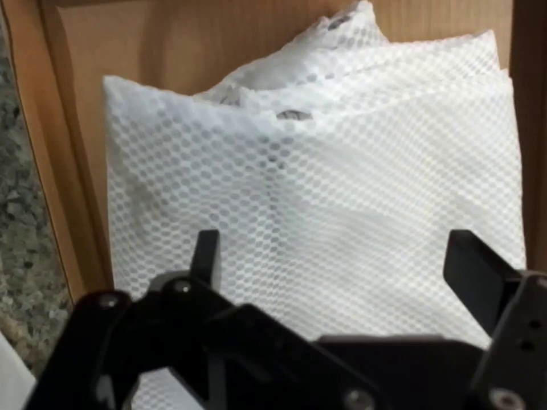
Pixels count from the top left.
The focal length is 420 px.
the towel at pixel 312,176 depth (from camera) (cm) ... 20
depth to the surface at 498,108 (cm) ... 25
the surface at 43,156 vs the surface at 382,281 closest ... surface at 43,156
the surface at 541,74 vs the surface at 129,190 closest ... surface at 129,190
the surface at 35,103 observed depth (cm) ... 22
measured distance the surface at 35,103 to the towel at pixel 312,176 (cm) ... 16
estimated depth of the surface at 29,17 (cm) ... 22
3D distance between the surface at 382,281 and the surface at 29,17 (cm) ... 25
